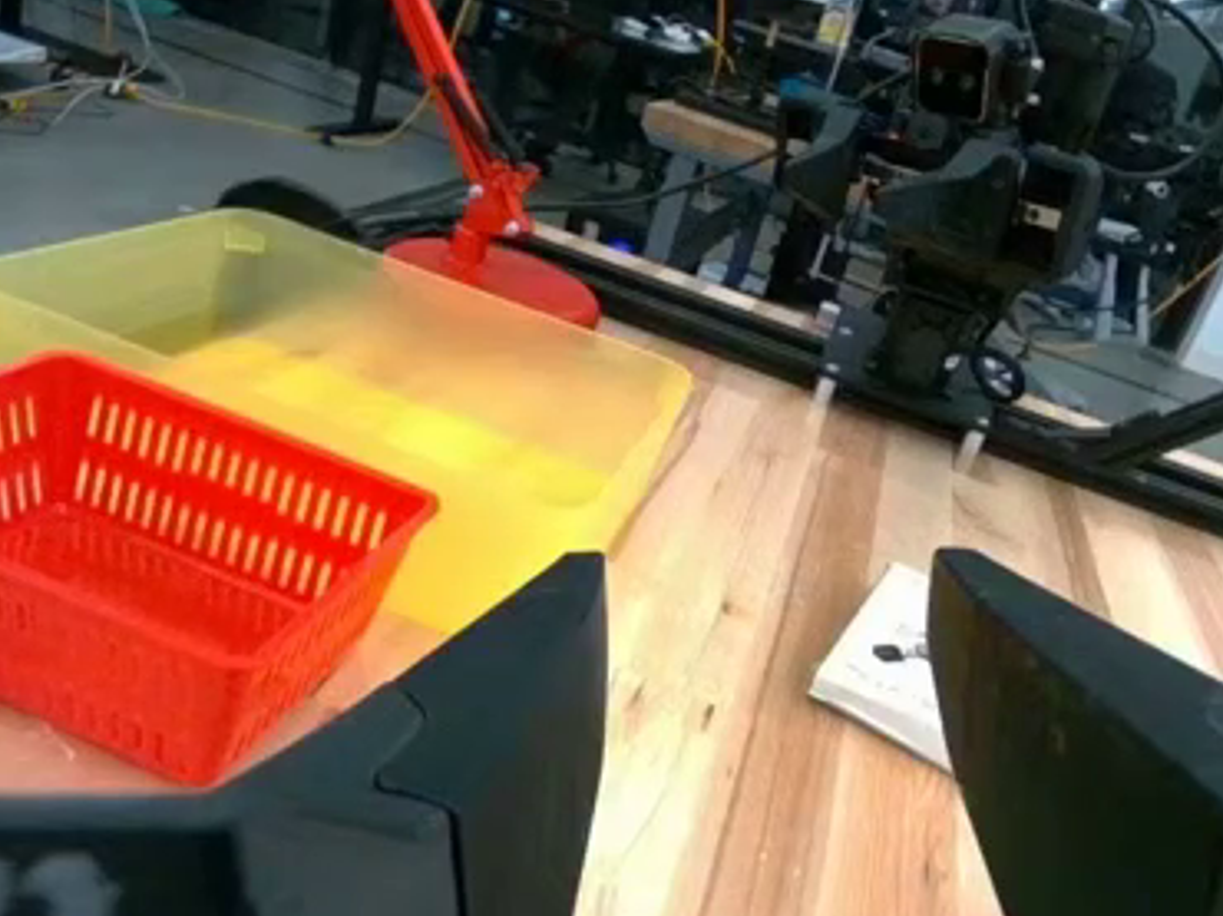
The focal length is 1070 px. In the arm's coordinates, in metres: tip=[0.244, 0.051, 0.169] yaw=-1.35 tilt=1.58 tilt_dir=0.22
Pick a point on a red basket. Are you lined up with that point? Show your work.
Red basket: at (84, 540)
Where the gripper would land, going straight down: below the picture
Offset right in the picture ≈ -0.176 m
Offset up in the picture ≈ 0.234 m
Picture right, in the arm's axes = (cos(yaw), sin(yaw)) = (cos(-1.35), sin(-1.35)) = (0.219, -0.976)
Picture up, in the arm's axes = (-sin(yaw), cos(yaw)) = (0.976, 0.219)
Move = offset right × picture right + offset up × picture up = -0.176 × (0.219, -0.976) + 0.234 × (0.976, 0.219) = (0.190, 0.223) m
Target = tip + move = (0.244, 0.051) + (0.190, 0.223) = (0.434, 0.274) m
Length of the move = √(0.190² + 0.223²) = 0.293 m
Lined up (within 0.02 m)? 0.293 ≥ 0.02, so no
